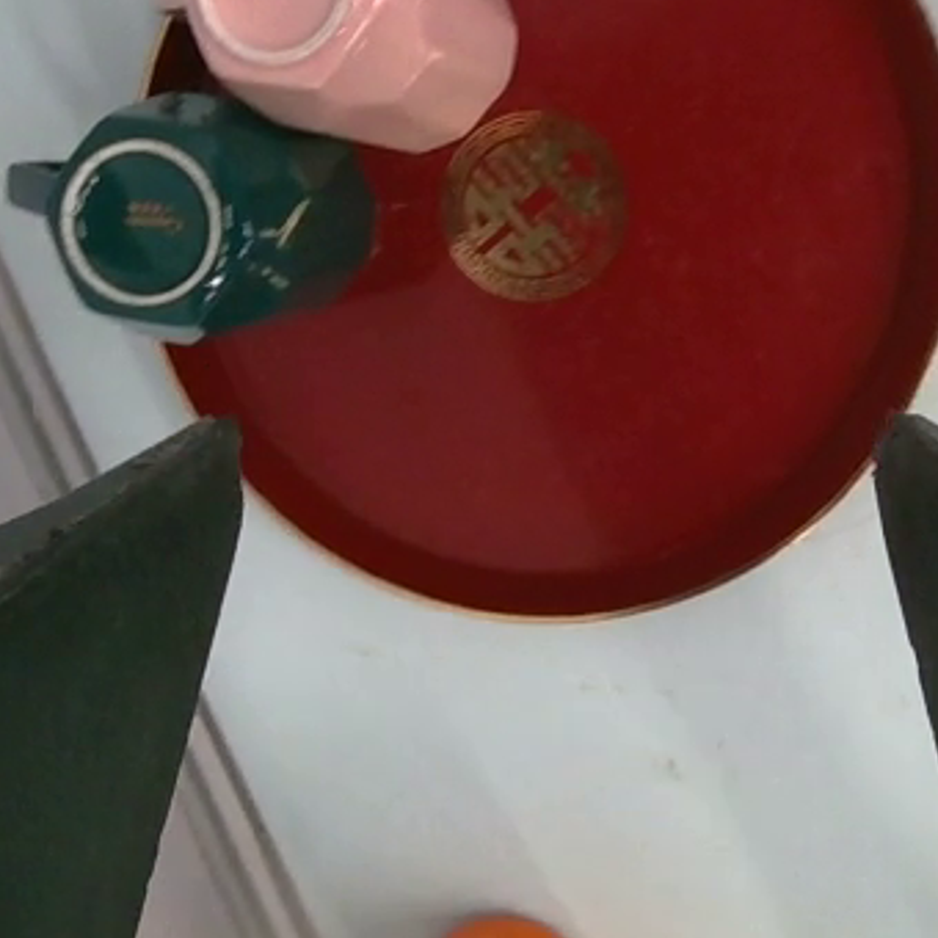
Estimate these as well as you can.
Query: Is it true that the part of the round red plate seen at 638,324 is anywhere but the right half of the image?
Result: No.
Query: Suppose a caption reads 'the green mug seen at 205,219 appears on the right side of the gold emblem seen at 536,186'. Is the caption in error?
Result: Yes.
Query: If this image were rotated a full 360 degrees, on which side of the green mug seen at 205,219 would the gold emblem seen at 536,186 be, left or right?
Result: Right.
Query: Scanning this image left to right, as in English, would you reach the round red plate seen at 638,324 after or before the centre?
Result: After.
